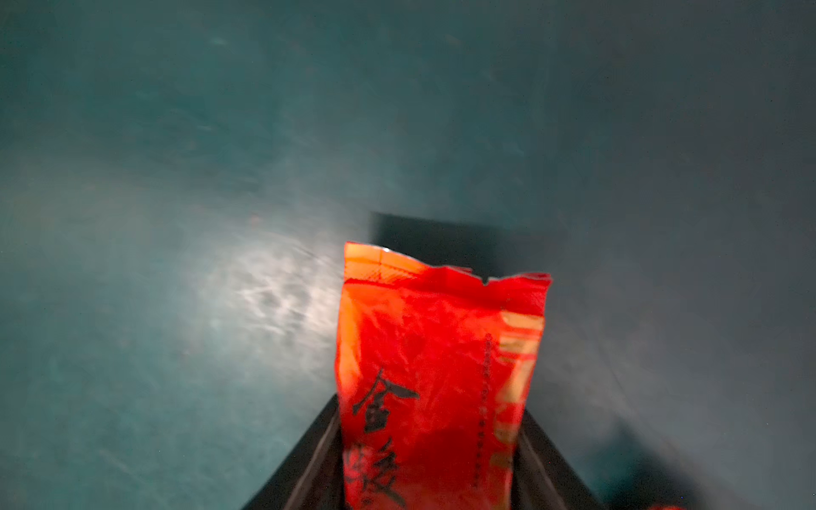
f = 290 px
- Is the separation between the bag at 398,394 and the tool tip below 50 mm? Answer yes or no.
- yes
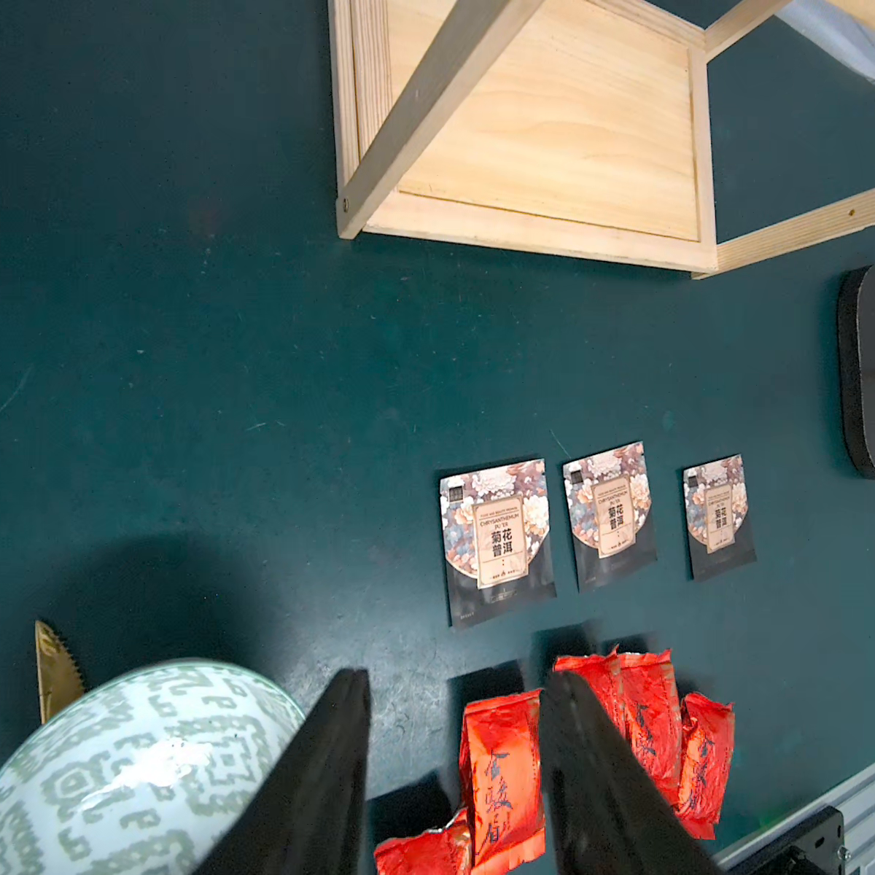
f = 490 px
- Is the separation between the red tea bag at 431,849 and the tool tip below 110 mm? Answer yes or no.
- no
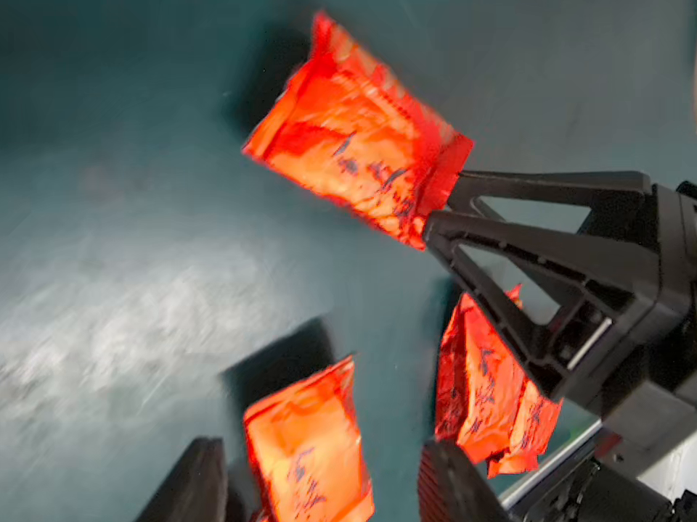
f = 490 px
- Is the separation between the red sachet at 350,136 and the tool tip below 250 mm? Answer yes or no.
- yes
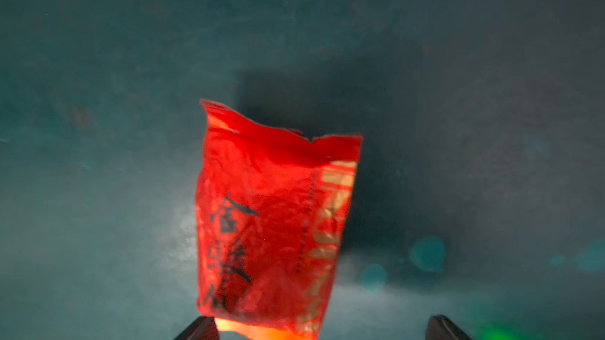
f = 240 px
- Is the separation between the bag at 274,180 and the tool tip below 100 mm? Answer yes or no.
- yes
